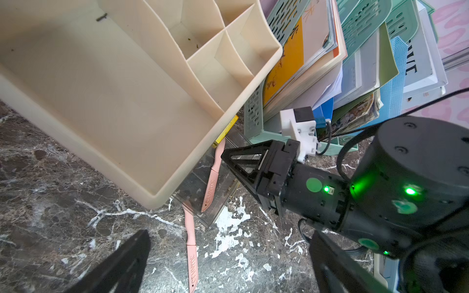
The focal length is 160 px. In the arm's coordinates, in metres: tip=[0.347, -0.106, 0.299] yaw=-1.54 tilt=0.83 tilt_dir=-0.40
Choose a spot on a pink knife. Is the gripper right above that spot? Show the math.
Pink knife: at (207, 190)
Where the gripper would land: (173, 206)
Error right in the picture: about 0.070 m
Error up in the picture: about 0.029 m
Picture right, in the arm's axes = (cos(yaw), sin(yaw)) = (cos(-1.54), sin(-1.54)) = (0.031, -1.000)
Picture up, in the arm's axes = (-sin(yaw), cos(yaw)) = (1.000, 0.031)
Move = error right * picture right + error up * picture up = 0.070 * (0.031, -1.000) + 0.029 * (1.000, 0.031) = (0.031, -0.069) m
New position = tip + move = (0.347, -0.106) + (0.031, -0.069) = (0.378, -0.175) m
Length of the move = sqrt(0.031^2 + (-0.069)^2) = 0.076 m
Lined up (within 0.02 m)? 0.076 >= 0.02, so no
